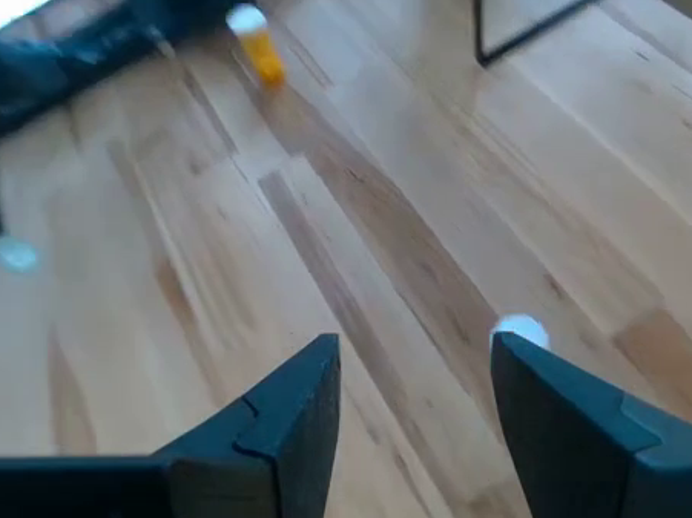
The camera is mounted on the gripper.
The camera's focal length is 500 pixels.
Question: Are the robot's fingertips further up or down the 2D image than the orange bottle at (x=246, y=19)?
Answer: Down

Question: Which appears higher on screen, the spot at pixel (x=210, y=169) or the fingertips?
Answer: The spot at pixel (x=210, y=169)

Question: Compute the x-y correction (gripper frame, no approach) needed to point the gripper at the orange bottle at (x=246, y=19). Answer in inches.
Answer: Left 4.6 inches; up 4.1 inches

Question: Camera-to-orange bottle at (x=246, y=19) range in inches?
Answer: Approx. 15.7 inches

